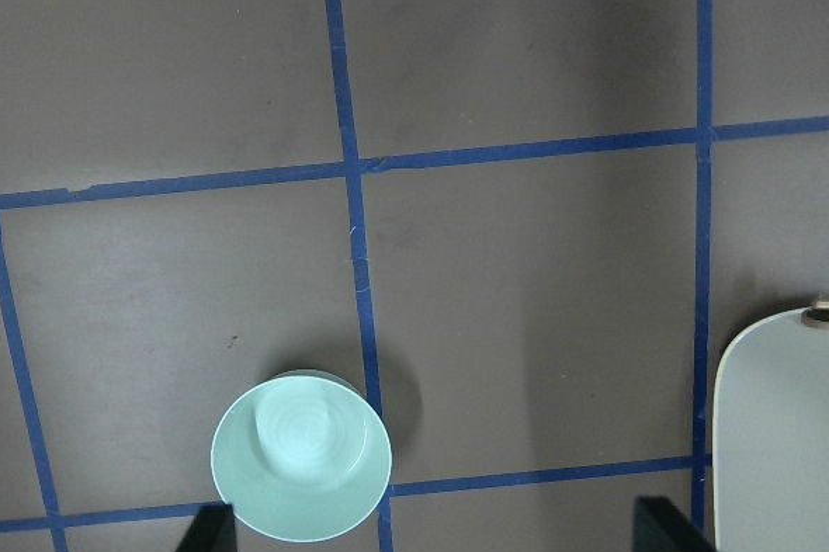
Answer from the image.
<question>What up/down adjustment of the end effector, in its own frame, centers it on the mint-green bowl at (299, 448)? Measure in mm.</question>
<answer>down: 94 millimetres</answer>
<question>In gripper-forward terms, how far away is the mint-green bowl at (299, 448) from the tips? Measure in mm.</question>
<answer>307 millimetres</answer>
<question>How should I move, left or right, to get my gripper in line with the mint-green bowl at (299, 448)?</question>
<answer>left</answer>
